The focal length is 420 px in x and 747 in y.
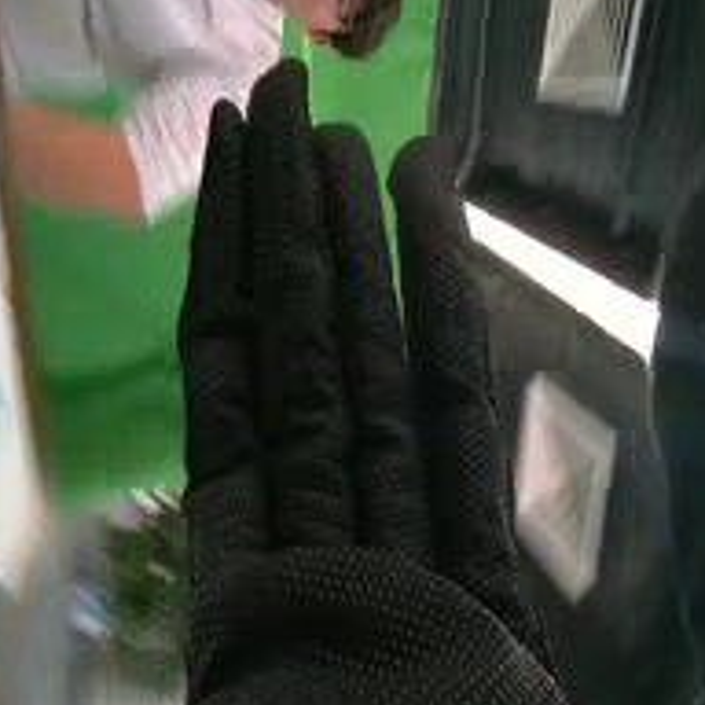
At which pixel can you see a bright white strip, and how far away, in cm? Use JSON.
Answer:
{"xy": [559, 280], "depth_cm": 199.7}

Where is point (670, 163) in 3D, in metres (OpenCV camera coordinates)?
(1.345, -0.451, 1.773)

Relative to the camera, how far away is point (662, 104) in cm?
179.6

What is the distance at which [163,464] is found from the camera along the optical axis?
135.9 cm

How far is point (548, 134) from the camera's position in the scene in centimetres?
229.8

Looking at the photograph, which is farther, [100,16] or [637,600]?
[637,600]

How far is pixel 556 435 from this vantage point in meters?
2.110

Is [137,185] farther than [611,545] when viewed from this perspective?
No

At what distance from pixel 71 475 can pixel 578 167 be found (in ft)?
7.714

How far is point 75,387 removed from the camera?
130.7 cm

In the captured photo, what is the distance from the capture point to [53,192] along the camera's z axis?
23.79 inches

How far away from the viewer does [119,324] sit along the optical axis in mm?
1319

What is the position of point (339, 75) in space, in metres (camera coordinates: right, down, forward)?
(-0.048, -0.570, 1.525)

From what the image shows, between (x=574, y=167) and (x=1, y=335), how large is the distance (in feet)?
7.782

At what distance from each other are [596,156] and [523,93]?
1.777 ft

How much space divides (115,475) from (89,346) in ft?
0.811

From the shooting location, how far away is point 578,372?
2.065 metres

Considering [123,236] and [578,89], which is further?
[578,89]
